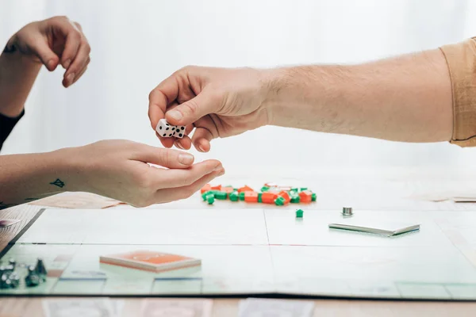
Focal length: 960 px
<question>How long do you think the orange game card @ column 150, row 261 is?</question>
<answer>9.5 cm</answer>
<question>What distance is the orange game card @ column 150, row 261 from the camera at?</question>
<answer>89.7 cm</answer>
